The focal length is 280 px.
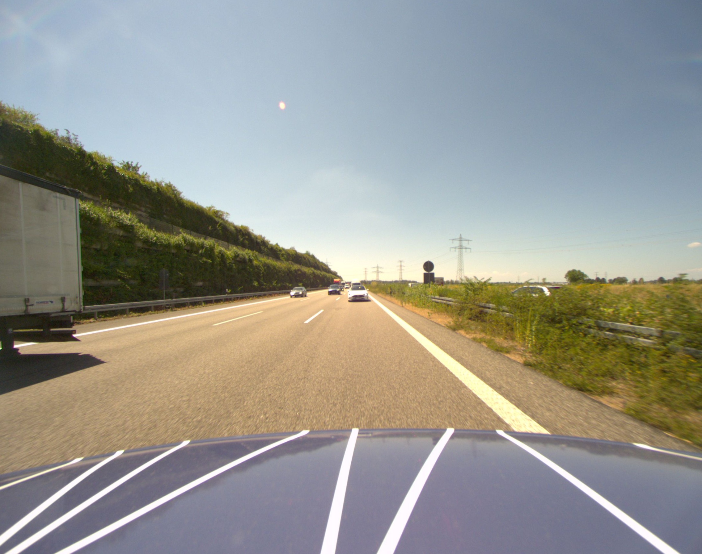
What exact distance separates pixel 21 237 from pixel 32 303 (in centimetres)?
137

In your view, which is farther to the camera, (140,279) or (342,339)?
(140,279)

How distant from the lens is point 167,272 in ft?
67.5

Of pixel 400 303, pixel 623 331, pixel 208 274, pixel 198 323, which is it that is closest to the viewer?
pixel 623 331

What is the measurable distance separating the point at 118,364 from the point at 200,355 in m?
1.60

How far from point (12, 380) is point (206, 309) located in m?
17.0

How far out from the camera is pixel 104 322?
1440 centimetres

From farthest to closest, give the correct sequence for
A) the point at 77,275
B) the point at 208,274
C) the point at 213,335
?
the point at 208,274
the point at 213,335
the point at 77,275

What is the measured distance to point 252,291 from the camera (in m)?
42.2

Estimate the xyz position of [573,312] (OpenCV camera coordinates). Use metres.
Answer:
(4.29, 0.69, 5.31)

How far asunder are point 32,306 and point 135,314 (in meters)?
15.9

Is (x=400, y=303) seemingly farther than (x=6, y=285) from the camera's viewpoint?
Yes

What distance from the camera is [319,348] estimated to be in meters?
7.34

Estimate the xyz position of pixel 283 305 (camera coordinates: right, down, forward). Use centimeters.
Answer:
(-554, 240, 2318)

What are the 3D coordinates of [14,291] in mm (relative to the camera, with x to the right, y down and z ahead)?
(-6696, 293, 5716)

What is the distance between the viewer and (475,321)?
1033 centimetres

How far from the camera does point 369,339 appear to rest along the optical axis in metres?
8.49

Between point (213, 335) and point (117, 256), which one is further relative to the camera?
point (117, 256)

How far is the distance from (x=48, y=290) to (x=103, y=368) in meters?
2.17

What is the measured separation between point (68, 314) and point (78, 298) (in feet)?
1.48

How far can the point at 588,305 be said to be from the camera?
5668mm

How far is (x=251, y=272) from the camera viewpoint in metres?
43.7

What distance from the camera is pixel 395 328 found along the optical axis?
9894mm
